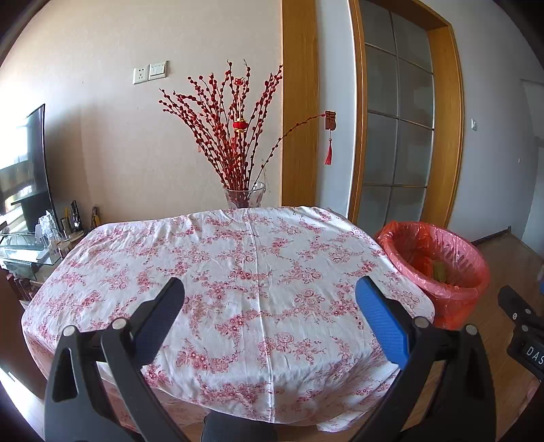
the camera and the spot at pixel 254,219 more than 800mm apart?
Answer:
no
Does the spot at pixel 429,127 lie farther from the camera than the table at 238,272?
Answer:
yes
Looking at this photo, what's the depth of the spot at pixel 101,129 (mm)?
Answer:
The camera is 684mm from the spot at pixel 101,129.
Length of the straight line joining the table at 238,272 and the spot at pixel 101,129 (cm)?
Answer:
roughly 99.5cm
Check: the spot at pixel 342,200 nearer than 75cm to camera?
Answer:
no
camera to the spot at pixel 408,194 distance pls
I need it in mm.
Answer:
Looks like 1415mm.
